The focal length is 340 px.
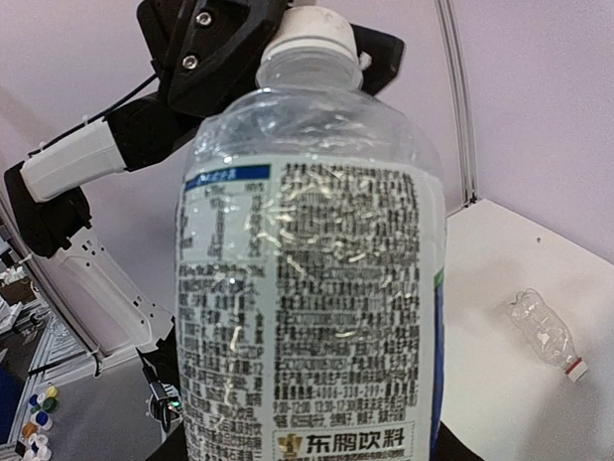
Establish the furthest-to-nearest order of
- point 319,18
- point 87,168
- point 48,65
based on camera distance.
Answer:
point 48,65
point 87,168
point 319,18

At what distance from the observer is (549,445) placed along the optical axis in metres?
0.282

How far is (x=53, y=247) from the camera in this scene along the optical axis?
34.4 cm

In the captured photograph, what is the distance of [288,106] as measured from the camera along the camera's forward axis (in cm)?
6.3

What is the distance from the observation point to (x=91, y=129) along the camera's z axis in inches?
10.06

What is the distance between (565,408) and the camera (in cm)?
31.0

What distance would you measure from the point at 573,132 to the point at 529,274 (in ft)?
0.927

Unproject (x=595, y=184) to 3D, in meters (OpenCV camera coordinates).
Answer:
(0.538, -0.086, 0.468)

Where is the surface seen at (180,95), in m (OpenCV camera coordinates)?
(-0.051, -0.054, 0.123)

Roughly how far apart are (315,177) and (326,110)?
1.6 cm

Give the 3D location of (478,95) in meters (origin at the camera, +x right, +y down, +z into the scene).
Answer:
(0.401, -0.313, 0.679)

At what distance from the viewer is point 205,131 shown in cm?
6.6

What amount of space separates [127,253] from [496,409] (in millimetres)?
694

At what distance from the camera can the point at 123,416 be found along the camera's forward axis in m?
0.503

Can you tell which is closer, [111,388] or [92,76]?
[92,76]

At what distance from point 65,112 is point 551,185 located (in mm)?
953

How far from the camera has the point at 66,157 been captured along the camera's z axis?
0.280m

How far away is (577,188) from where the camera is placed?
51.3 cm

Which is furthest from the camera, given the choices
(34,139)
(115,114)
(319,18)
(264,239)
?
(34,139)

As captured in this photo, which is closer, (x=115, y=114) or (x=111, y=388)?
(x=115, y=114)

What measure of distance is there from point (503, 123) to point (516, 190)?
6.23 inches

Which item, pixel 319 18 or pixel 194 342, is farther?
pixel 319 18

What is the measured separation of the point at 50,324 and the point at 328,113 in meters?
1.170
